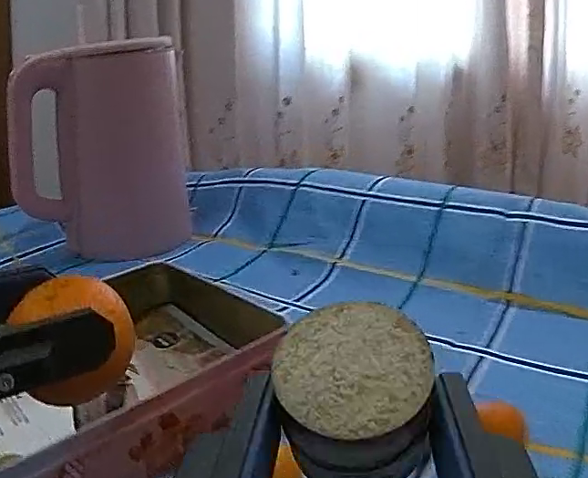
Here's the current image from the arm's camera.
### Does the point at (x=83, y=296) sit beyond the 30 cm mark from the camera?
no

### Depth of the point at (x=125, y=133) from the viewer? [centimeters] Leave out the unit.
51.8

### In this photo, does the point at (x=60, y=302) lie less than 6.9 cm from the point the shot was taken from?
no

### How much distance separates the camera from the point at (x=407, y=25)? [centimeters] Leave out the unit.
130.9

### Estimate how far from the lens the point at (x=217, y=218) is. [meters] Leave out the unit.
0.613

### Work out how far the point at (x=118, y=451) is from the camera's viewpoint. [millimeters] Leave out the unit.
240

